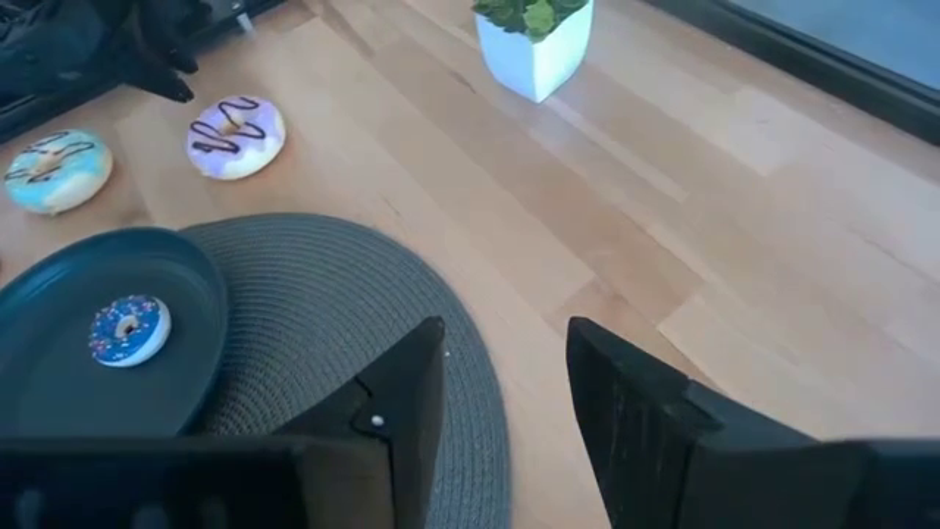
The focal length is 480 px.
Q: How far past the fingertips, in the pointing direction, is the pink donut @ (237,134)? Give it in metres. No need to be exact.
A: 0.31 m
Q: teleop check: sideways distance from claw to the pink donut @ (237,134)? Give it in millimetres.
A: Left 205 mm
